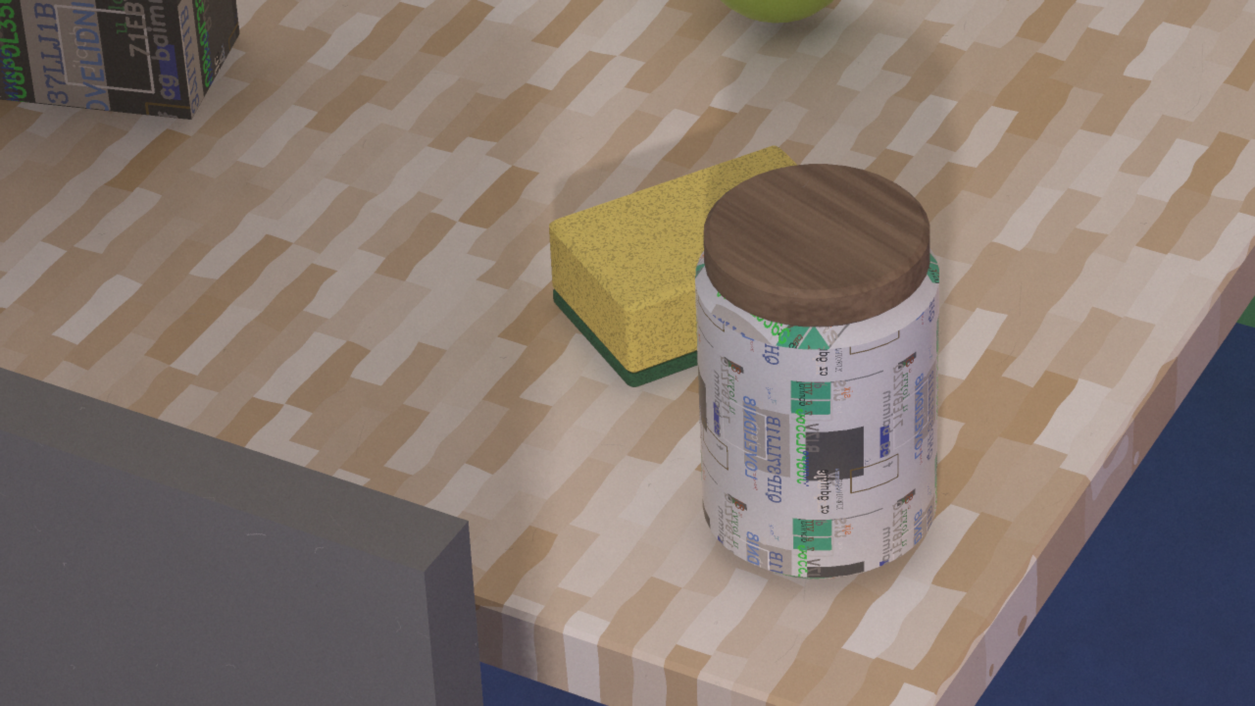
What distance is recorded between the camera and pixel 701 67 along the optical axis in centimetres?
159.6

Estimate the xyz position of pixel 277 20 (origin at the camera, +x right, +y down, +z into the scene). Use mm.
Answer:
(-142, -136, 1635)

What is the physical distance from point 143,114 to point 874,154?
0.948 ft

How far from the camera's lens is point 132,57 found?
1.566 m

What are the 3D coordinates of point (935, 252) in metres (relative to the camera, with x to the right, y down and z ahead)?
(0.115, -0.037, 1.492)

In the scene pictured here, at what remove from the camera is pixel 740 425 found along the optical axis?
1.313 m

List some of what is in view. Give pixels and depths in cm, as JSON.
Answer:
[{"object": "jar", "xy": [818, 371], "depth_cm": 128.6}]

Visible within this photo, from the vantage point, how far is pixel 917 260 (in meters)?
1.286

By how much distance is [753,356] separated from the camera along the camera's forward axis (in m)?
1.291

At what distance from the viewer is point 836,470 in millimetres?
1312

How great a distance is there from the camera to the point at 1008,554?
135.5 cm

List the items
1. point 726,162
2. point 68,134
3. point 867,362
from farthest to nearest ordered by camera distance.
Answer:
point 68,134
point 726,162
point 867,362

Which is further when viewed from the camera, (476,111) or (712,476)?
(476,111)

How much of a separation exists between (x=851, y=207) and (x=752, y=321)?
0.053 meters

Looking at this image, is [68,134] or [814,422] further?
[68,134]

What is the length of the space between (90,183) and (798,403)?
14.68 inches

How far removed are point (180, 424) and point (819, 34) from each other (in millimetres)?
336

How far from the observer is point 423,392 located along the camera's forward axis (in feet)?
4.713
